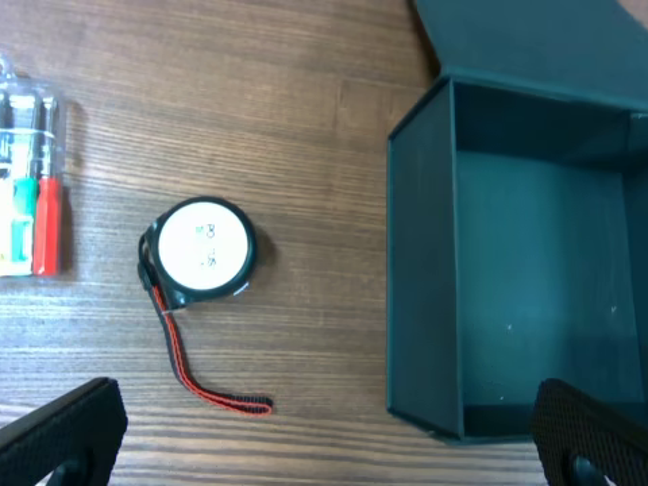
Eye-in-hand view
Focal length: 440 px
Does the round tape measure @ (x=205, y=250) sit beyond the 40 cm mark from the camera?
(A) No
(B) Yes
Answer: (A) No
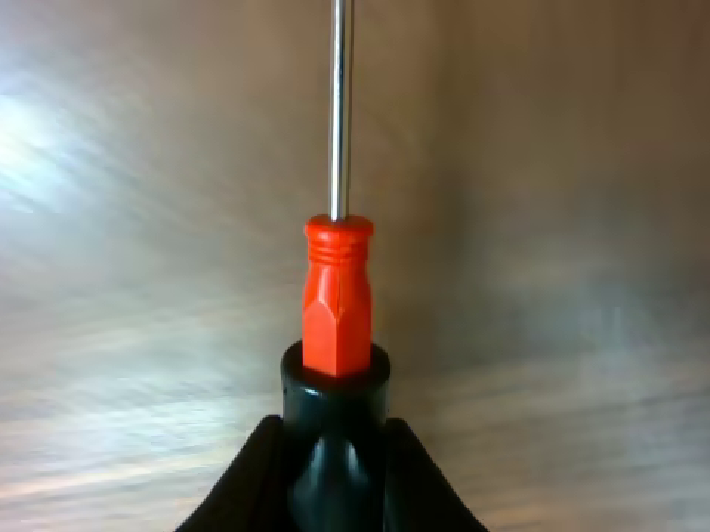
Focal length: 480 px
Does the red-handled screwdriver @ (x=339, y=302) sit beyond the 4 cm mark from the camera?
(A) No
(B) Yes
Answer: (B) Yes
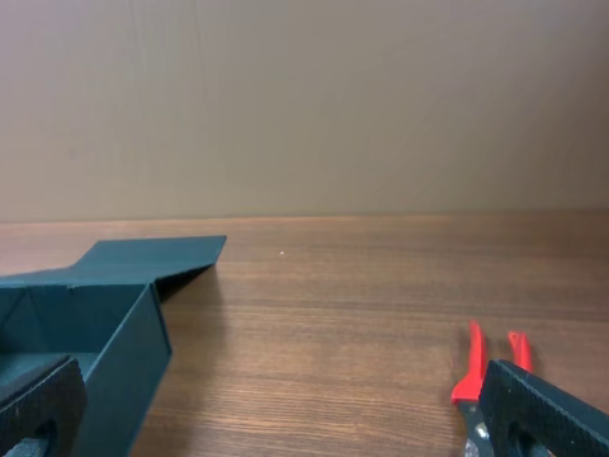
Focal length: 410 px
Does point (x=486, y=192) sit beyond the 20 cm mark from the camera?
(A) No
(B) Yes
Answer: (B) Yes
